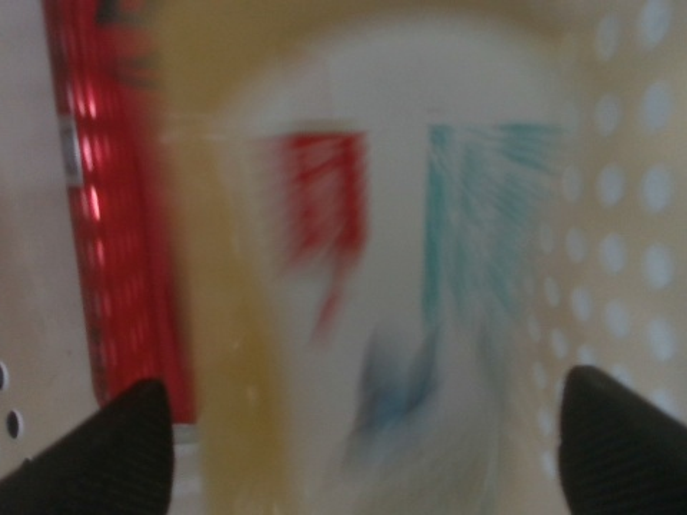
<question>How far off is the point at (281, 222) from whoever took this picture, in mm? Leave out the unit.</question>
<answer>210</answer>
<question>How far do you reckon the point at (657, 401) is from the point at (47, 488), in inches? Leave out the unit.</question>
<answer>8.2</answer>
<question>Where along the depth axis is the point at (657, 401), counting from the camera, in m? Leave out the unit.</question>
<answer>0.228</answer>
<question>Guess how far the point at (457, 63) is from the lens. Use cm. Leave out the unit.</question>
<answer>21.0</answer>
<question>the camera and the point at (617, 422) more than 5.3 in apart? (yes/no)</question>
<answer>no</answer>
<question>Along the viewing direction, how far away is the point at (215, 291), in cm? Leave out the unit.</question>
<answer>20.6</answer>
